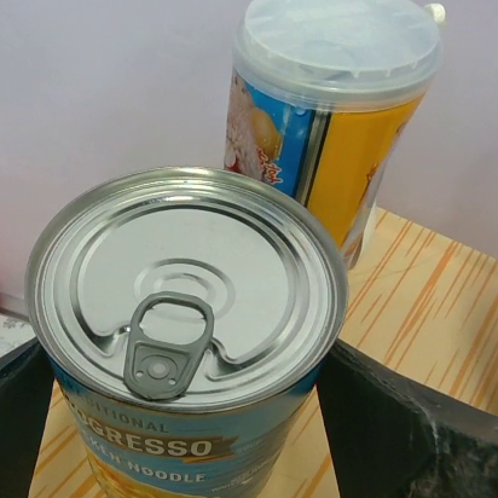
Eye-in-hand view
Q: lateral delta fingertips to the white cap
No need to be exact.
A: right: 5cm
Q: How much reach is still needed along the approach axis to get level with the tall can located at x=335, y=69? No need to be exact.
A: 6cm
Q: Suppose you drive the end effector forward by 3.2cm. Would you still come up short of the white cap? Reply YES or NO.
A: YES
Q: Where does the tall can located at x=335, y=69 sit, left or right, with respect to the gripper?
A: right
